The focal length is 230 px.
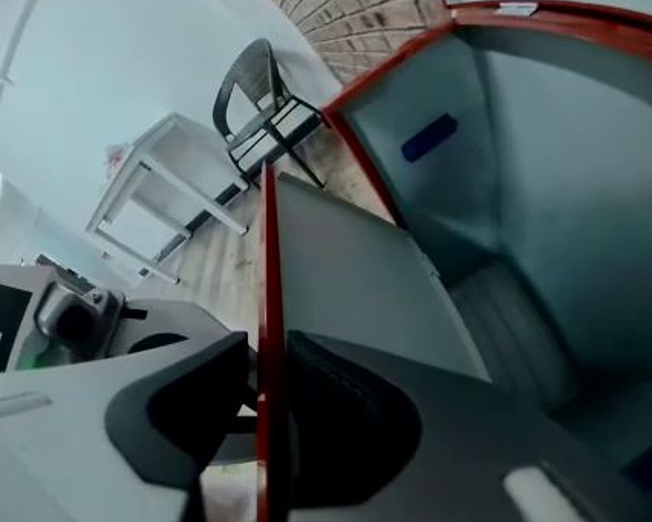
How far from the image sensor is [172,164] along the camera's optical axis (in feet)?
4.198

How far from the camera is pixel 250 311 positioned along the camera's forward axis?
3.006ft

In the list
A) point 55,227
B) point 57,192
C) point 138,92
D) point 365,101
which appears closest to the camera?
point 365,101

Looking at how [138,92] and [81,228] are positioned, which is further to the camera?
[81,228]

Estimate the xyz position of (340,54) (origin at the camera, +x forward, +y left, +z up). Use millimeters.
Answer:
(682, -97, 768)

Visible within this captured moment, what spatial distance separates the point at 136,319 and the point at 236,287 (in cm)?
100.3

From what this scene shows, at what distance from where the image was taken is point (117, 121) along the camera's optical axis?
964 millimetres

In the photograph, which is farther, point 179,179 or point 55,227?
point 55,227

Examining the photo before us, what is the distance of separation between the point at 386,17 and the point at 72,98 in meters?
1.960

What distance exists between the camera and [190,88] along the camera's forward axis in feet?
3.145

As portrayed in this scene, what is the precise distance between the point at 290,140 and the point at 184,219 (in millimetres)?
1104

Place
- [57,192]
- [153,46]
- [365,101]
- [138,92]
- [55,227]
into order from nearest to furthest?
[365,101]
[153,46]
[138,92]
[57,192]
[55,227]

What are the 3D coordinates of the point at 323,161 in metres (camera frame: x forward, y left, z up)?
(1.150, -0.002, 0.518)

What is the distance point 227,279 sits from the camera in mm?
1127

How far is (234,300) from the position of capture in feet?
3.299

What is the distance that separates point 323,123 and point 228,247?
3.318 ft

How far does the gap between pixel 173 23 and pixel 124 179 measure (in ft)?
3.027

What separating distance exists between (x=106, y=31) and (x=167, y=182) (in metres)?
1.131

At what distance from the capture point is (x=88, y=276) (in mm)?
1928

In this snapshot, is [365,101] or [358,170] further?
[358,170]

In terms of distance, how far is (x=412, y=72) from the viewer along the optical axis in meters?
0.187

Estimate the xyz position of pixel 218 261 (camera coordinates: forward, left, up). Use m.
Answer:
(1.281, 0.636, -0.014)

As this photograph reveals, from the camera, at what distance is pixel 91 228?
0.938 meters
